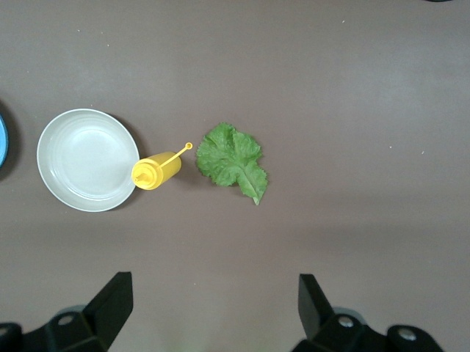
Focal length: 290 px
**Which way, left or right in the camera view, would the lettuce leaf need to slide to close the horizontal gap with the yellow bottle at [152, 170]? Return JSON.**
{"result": "left"}

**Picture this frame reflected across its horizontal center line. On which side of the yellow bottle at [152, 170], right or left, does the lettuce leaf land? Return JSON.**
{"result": "right"}

